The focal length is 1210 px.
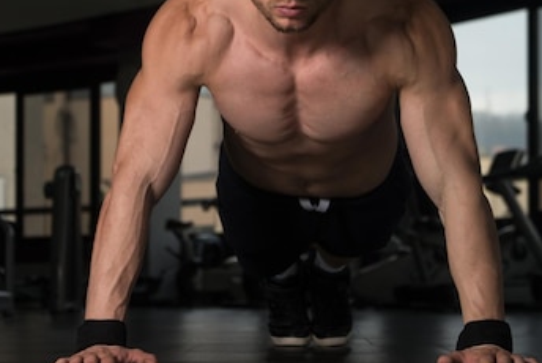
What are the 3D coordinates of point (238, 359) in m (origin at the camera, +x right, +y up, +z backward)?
(-0.06, -0.34, -2.33)

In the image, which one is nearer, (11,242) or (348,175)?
(348,175)

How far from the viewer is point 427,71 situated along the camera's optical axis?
187 cm

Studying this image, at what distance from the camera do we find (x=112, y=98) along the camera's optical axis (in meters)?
12.7

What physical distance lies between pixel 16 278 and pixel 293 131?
9886 millimetres

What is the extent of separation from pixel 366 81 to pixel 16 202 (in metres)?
11.2

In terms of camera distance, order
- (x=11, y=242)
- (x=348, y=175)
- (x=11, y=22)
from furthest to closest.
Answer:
(x=11, y=22)
(x=11, y=242)
(x=348, y=175)

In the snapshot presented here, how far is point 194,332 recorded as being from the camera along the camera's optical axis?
12.6ft

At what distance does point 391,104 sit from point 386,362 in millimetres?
463

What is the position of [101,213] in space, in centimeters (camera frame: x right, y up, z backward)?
(-26, -5, -187)

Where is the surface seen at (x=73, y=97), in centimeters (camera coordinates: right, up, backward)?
(-210, 90, -1292)

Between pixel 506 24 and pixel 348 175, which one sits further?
pixel 506 24

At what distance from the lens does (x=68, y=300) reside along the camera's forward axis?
6917 millimetres

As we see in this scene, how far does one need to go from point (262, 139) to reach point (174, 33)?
0.31m

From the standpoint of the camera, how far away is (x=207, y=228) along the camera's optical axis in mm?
11392

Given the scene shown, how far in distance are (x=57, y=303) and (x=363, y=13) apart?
5.00m

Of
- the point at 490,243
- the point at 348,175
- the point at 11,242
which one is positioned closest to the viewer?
the point at 490,243

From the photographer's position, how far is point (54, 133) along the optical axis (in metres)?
12.9

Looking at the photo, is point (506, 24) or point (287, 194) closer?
point (287, 194)

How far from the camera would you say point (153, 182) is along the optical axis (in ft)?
6.15

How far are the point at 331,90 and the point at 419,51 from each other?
165mm

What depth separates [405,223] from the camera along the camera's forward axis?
804 centimetres

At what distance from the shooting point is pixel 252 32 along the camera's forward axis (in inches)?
74.5
